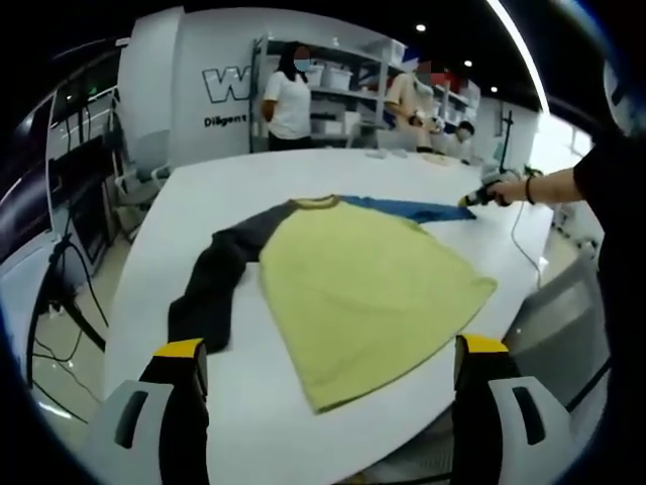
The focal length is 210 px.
**What's the depth of pixel x=215, y=411 in this frame in centimeters?**
14.1 cm

**Is pixel x=335, y=70 at a shallower depth than pixel x=272, y=320?**
Nope

**Could you check if pixel x=369, y=193 is closer to the camera than 130 cm?**
Yep

**Judge whether pixel x=421, y=162 lies more than 70 cm away from the camera.**
Yep

**What's the depth of pixel x=419, y=295 in this frame in centimeters?**
29.4 cm

**Pixel x=421, y=162 to pixel x=369, y=193, how far in centimeters?**
84.2 cm

